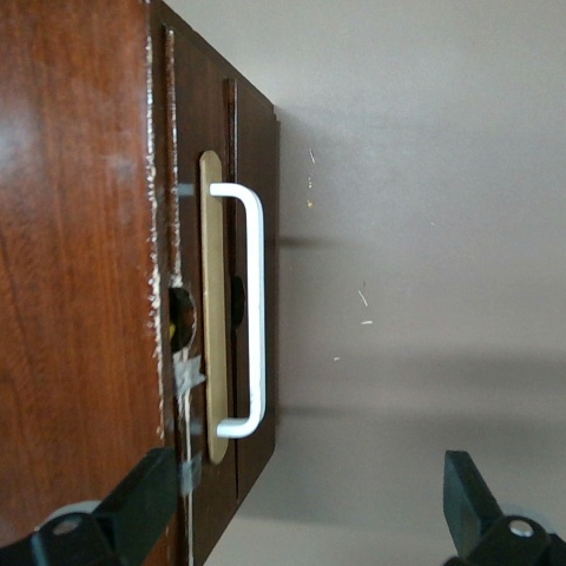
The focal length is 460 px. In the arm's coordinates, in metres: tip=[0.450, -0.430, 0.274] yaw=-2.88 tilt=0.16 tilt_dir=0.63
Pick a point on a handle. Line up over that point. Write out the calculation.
Handle: at (252, 313)
Going straight down, the gripper lands at: (373, 309)
Offset right in the image ≈ -0.063 m
Offset up in the image ≈ 0.028 m
Image right, in the arm's axes = (cos(yaw), sin(yaw)) = (cos(-2.88), sin(-2.88)) = (-0.966, -0.259)
Image up, in the arm's axes = (-sin(yaw), cos(yaw)) = (0.259, -0.966)
Move = offset right · image right + offset up · image up = -0.063 · (-0.966, -0.259) + 0.028 · (0.259, -0.966) = (0.068, -0.011) m
New position = tip + move = (0.450, -0.430) + (0.068, -0.011) = (0.518, -0.441) m
Distance to move = √(0.068² + (-0.011)²) = 0.069 m
Lined up to begin with (within 0.02 m)? 0.069 ≥ 0.02, so no
